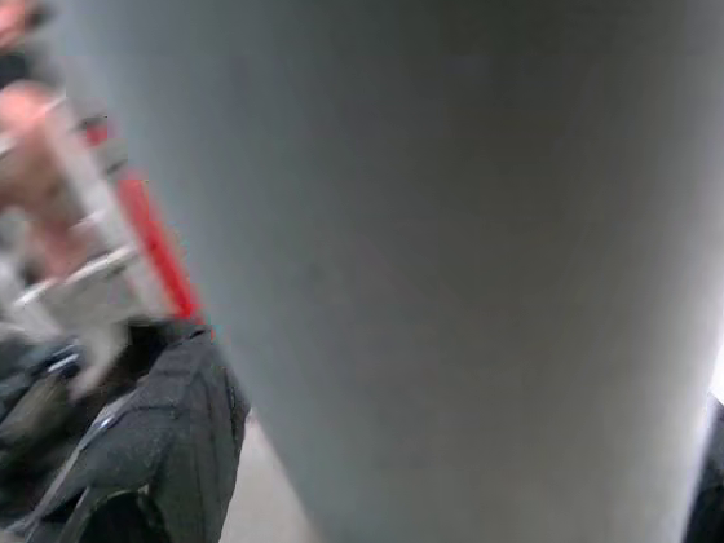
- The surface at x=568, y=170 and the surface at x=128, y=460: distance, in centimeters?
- 5.6 cm
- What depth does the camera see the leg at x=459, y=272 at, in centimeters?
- 4.4 cm
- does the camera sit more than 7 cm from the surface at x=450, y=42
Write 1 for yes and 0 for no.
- 0
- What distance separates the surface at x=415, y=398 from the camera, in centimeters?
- 5.1 cm
